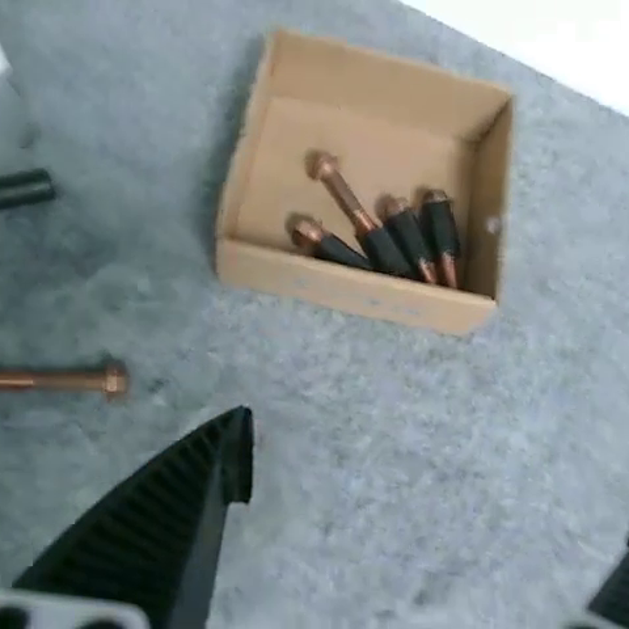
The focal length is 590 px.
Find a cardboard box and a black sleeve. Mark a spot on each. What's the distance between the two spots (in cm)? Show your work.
Cardboard box: at (350, 288), depth ≈ 31.7 cm
Black sleeve: at (20, 189), depth ≈ 33.5 cm
Gap across the image ≈ 19.3 cm
Depth gap = 33.5 - 31.7 = 1.8 cm
Total distance = sqrt(gap across the image^2 + depth gap^2) = sqrt(19.3^2 + 1.8^2) = 19.4 cm
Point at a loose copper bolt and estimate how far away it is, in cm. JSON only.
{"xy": [55, 380], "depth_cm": 30.6}
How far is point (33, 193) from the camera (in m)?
0.337
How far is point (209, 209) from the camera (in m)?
0.361
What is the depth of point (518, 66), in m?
0.440
